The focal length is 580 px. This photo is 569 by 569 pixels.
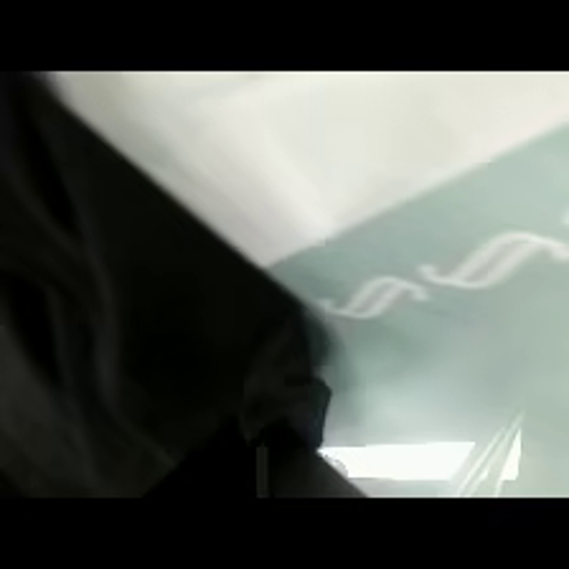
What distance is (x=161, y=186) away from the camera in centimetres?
18.9

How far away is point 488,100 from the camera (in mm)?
113

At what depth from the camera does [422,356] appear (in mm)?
160

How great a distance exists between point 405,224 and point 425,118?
0.027 m

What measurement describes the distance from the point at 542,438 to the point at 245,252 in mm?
97

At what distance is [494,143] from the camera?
0.388 ft

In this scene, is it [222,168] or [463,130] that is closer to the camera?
[463,130]

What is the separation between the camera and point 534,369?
14.0cm

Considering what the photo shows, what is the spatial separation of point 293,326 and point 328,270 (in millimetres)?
27

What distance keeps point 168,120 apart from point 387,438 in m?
0.120

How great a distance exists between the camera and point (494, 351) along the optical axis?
0.475 ft

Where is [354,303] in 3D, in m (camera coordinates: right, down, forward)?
(0.030, -0.004, 0.165)

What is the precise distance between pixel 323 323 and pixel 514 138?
77 mm

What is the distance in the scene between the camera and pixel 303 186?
15.4cm

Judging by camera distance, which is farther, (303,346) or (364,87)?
(303,346)

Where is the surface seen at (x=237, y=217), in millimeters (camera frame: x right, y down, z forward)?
(-3, -30, 177)

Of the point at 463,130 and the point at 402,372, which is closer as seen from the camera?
the point at 463,130

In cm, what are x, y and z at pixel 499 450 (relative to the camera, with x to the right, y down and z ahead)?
(6.9, 3.7, 16.1)

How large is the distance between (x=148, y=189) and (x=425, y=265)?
0.095 metres

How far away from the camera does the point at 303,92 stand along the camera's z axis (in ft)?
0.449

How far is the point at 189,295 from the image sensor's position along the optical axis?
19.9 cm
